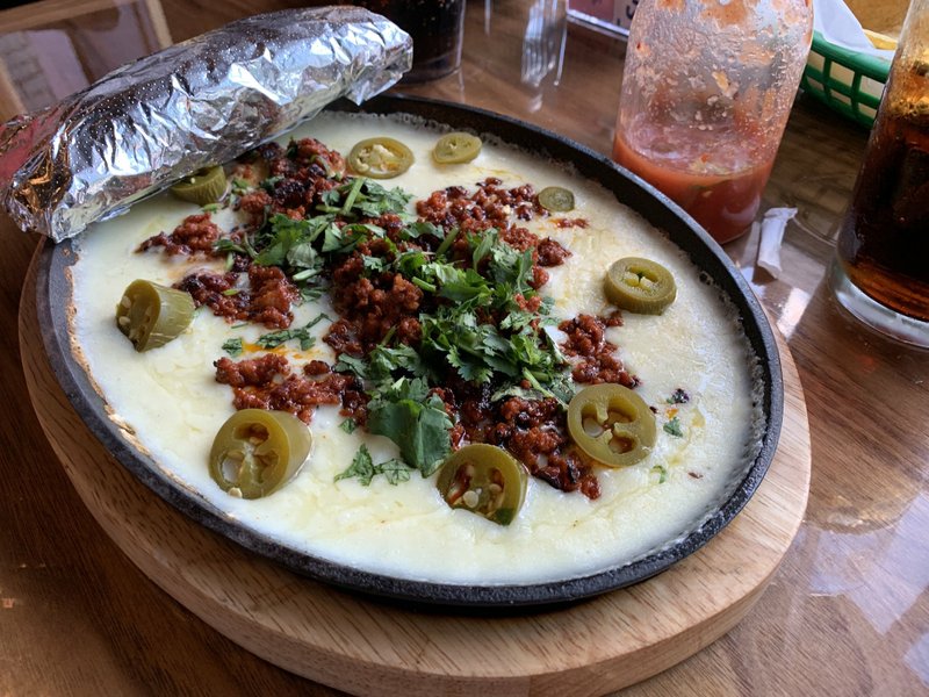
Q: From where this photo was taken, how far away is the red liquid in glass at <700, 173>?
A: 18.5 inches
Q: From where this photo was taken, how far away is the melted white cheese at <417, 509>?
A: 14.1 inches
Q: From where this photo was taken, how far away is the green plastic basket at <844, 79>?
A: 20.8 inches
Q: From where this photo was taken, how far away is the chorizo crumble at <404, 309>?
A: 16.4 inches
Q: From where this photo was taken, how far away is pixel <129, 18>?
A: 25.0 inches
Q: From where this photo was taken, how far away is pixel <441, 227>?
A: 18.1 inches
